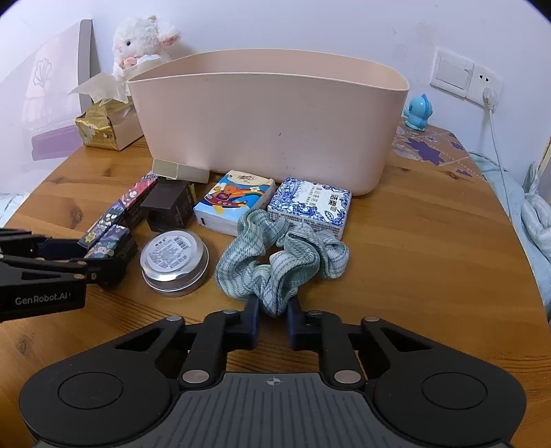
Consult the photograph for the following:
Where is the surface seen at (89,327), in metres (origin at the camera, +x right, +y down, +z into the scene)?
(-0.143, 0.065, 0.155)

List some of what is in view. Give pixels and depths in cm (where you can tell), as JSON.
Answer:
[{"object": "small blue figurine", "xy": [418, 112], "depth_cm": 36.8}, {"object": "green checked scrunchie", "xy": [279, 255]}]

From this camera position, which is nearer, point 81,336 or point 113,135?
point 81,336

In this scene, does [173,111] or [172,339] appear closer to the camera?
[172,339]

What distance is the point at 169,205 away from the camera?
0.649 ft

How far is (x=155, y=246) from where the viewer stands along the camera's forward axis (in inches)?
7.16

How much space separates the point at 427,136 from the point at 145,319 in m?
0.498

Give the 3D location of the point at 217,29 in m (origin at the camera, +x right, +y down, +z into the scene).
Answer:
(-0.111, -0.432, 0.379)

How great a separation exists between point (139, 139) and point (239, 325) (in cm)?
40.0

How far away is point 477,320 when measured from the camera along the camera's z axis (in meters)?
0.155

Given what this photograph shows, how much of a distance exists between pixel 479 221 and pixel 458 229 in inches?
1.97

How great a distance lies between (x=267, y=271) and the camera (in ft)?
0.452

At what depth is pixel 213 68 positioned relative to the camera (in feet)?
1.102

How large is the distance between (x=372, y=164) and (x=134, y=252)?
224 millimetres

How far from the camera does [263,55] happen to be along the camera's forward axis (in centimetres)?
31.2

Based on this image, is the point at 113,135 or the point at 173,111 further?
the point at 113,135

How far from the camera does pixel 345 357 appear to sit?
0.218 feet

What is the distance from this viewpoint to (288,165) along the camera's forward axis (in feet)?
0.753
